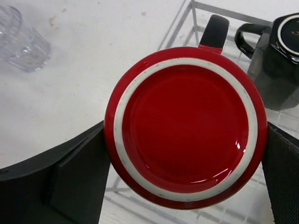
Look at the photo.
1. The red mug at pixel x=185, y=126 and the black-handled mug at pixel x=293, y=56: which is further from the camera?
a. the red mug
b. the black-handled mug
b. the black-handled mug
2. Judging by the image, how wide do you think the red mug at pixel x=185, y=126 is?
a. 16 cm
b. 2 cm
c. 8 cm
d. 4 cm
c. 8 cm
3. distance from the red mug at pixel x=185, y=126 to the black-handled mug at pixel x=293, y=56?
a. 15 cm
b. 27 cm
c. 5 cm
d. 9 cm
a. 15 cm
